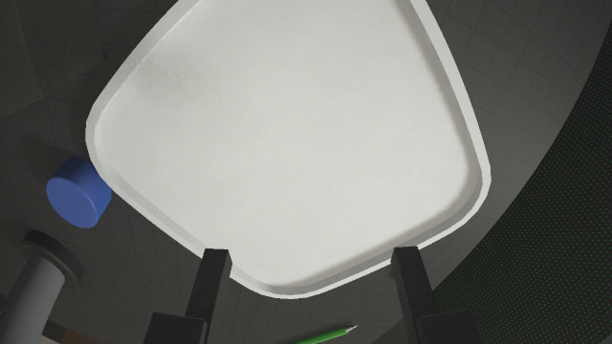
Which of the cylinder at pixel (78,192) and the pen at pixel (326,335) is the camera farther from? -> pen
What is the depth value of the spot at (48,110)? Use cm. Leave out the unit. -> 14.4
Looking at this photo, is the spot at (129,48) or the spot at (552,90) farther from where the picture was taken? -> spot at (552,90)
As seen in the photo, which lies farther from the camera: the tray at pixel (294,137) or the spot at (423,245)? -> spot at (423,245)
